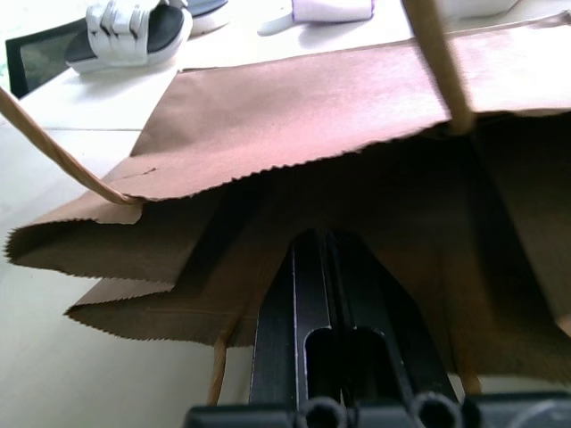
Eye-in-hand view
[request] The surface at (525, 365): less than 0.03 meters from camera?
[reply] no
[request] If I drew a straight line from the surface at (498, 310) to the surface at (525, 365), how long would it be?
[reply] The straight-line distance between the surface at (498, 310) and the surface at (525, 365) is 0.012 meters.
[request] How far does the camera sit from the surface at (297, 266)?
[reply] Seen from the camera, the surface at (297, 266) lies at a depth of 0.075 meters.
[request] Let me check the distance from the surface at (418, 333) to the surface at (297, 266).
[reply] The estimated distance from the surface at (297, 266) to the surface at (418, 333) is 0.027 meters.
[request] What's the depth to the surface at (63, 135)?
[reply] The surface at (63, 135) sits 0.337 meters from the camera.
[request] From where the camera sits, does the surface at (169, 36) lie nearer than the surface at (498, 310)?
[reply] no
